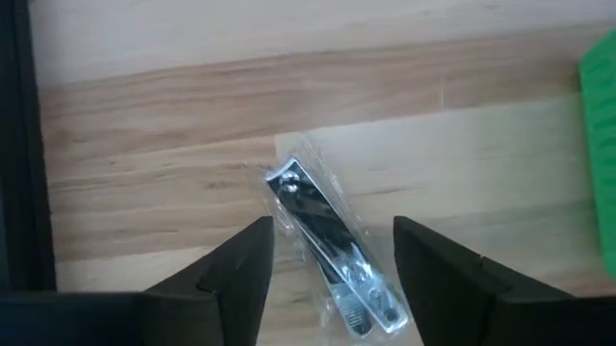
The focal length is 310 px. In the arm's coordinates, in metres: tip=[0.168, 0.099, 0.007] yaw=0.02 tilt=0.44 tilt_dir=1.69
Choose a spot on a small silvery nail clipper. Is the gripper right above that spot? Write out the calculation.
Small silvery nail clipper: pixel (364, 296)
Spot straight below the gripper: (336, 225)
Gap right in the picture ≈ 0.011 m
Gap up in the picture ≈ -0.030 m
Picture right, in the arm's axes = (cos(yaw), sin(yaw)) = (cos(0.02), sin(0.02)) = (1.000, 0.020)
Picture up, in the arm's axes = (-sin(yaw), cos(yaw)) = (-0.020, 1.000)
Move = gap right · picture right + gap up · picture up = 0.011 · (1.000, 0.020) + (-0.030) · (-0.020, 1.000) = (0.012, -0.030) m
Target = tip + move = (0.168, 0.099) + (0.012, -0.030) = (0.180, 0.069) m
Distance to move = √(0.012² + (-0.030)²) = 0.032 m
Lined up (within 0.02 m)? 0.032 ≥ 0.02, so no
